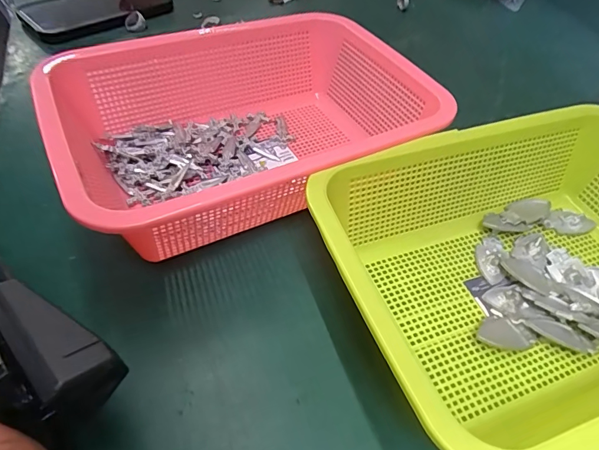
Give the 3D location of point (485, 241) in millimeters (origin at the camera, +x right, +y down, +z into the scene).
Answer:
(142, 12, 331)

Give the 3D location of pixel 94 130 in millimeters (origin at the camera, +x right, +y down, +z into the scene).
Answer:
(-161, -74, 352)

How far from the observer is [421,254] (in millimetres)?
324

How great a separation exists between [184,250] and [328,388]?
0.132m

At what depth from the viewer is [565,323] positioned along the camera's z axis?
0.287m

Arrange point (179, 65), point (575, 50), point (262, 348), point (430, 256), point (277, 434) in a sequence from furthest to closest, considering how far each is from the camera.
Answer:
point (575, 50)
point (179, 65)
point (430, 256)
point (262, 348)
point (277, 434)

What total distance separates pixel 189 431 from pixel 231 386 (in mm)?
32

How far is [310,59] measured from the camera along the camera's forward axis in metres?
0.434

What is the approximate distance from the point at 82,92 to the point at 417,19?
454 mm

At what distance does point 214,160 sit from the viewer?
14.44 inches

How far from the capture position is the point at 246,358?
0.267 metres

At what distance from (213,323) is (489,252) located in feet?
0.673

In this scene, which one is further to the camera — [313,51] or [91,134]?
[313,51]

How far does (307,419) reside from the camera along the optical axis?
0.806 ft

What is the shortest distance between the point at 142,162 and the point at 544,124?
304 millimetres

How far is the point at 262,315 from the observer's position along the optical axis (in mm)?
288

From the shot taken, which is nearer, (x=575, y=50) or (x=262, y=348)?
(x=262, y=348)

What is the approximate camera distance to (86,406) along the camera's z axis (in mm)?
192

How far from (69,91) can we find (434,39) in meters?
0.454

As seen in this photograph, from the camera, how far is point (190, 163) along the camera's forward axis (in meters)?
0.353

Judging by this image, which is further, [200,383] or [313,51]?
[313,51]

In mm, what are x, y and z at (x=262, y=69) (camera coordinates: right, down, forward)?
(-36, -149, 428)

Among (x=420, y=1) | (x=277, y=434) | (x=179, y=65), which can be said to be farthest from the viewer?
(x=420, y=1)
